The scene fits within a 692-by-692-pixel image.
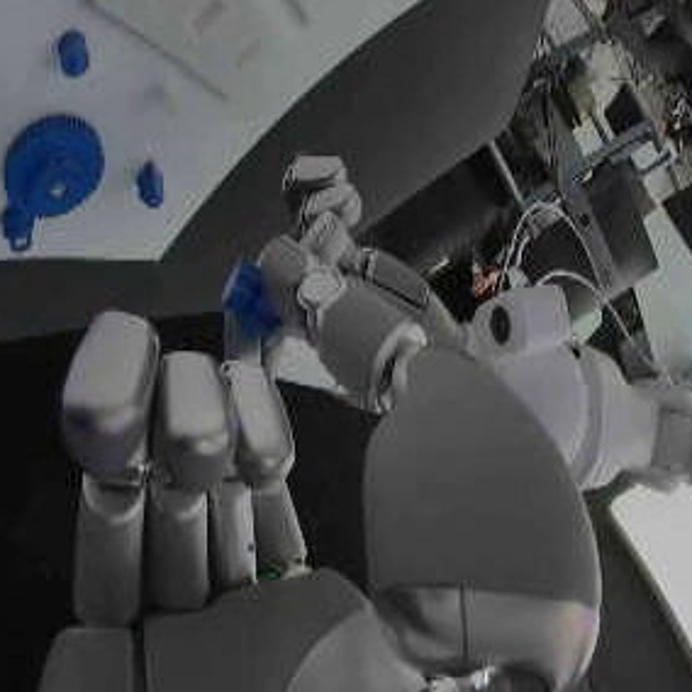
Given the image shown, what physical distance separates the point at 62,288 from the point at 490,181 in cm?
139.6

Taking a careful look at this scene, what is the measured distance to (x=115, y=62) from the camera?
118mm

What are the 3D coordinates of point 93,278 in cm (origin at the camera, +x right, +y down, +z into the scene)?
(-23.3, -5.6, 25.0)

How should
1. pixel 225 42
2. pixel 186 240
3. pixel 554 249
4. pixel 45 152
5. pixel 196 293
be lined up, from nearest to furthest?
pixel 45 152, pixel 225 42, pixel 186 240, pixel 196 293, pixel 554 249

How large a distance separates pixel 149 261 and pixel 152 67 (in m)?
0.195

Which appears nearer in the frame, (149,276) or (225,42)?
(225,42)

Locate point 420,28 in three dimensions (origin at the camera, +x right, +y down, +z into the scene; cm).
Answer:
(6.9, -22.0, 23.7)

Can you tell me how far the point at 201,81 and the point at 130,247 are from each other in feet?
0.487

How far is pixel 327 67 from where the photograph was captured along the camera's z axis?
22.7 centimetres

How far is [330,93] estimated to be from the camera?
0.850 ft

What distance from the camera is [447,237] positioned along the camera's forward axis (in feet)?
4.529

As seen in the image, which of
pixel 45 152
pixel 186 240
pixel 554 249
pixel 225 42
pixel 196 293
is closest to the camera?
pixel 45 152

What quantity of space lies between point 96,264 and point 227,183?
0.443ft

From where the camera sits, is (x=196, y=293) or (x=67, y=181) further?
(x=196, y=293)

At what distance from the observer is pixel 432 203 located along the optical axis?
1338 mm

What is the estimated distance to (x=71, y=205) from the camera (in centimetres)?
14.8

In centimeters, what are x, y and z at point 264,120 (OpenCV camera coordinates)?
(-6.2, -14.8, 24.0)

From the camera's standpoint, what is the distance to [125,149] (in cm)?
17.2

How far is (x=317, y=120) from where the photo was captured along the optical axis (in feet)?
0.932

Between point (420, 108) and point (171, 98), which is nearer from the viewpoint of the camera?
point (171, 98)

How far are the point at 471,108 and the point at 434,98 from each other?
4.39 inches

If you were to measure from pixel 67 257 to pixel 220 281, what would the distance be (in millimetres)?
263

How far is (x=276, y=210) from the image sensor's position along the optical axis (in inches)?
15.41
